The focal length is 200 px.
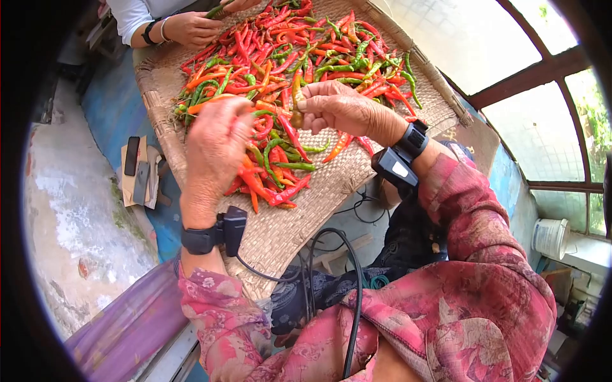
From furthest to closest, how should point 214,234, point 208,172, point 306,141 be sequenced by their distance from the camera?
point 306,141 > point 214,234 > point 208,172

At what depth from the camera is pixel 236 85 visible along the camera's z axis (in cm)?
30.6

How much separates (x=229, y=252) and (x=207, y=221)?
2.69 inches

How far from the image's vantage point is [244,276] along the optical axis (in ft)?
0.92

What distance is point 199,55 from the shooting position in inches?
13.34

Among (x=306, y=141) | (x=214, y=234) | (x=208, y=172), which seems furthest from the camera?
(x=306, y=141)

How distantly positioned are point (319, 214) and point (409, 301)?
8.42 inches

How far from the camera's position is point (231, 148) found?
0.629 ft

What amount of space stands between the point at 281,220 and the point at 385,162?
215mm

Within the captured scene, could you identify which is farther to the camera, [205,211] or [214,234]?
[214,234]

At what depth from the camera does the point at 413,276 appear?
272mm

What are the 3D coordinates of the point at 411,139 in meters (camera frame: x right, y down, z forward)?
(0.119, -0.074, 0.234)

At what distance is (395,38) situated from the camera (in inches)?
13.76

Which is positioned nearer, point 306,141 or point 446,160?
point 446,160

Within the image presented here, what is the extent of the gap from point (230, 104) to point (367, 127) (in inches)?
6.90

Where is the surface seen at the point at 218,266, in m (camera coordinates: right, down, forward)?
(-0.144, 0.098, 0.232)

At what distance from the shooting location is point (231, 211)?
23.2 centimetres

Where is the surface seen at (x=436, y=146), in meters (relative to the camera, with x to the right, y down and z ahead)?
(0.162, -0.069, 0.237)

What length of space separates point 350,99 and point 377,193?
55.3 centimetres

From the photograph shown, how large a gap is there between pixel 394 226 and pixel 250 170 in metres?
0.31

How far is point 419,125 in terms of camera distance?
0.23 meters

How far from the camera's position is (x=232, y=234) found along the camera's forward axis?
230 mm
